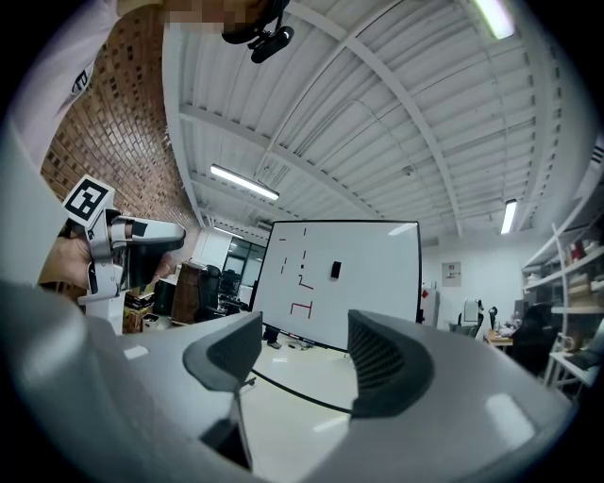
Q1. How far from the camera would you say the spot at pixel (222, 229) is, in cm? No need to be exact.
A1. 443

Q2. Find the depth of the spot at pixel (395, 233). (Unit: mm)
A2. 880

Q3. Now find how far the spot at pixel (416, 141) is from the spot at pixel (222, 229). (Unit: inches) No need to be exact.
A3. 207

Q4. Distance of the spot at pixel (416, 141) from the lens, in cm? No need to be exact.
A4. 126

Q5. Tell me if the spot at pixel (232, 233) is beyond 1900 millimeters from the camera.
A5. Yes

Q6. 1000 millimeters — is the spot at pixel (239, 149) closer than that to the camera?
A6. No

